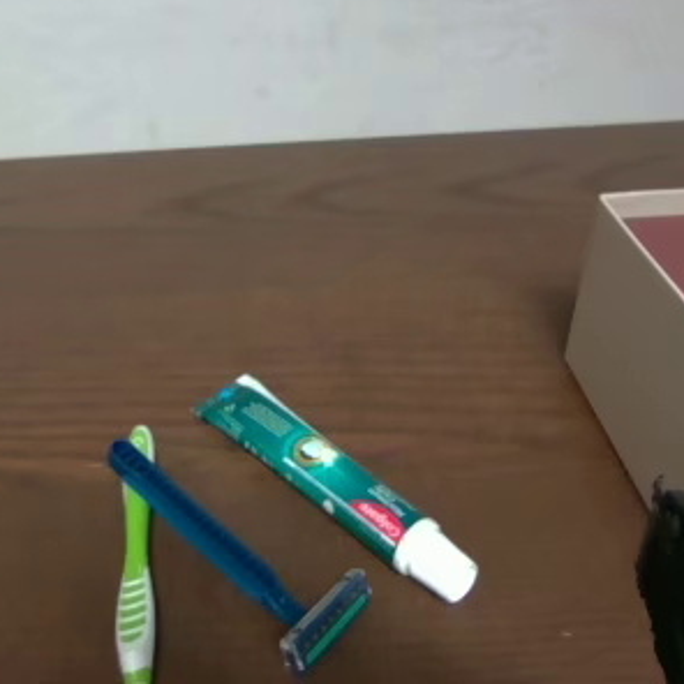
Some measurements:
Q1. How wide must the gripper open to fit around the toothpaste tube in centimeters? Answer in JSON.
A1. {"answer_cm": 2.1}

